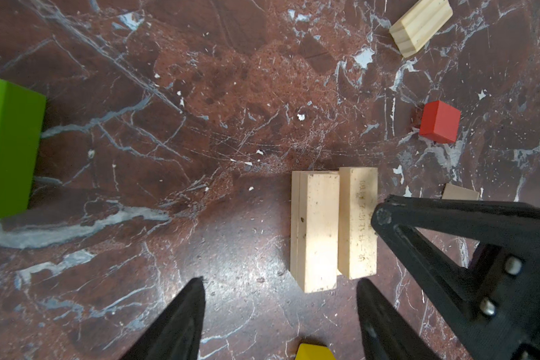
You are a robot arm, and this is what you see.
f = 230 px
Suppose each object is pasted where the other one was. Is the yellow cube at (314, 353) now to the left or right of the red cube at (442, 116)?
Right.

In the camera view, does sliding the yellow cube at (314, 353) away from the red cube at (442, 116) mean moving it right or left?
Left.

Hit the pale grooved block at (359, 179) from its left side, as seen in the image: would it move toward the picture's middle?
No.

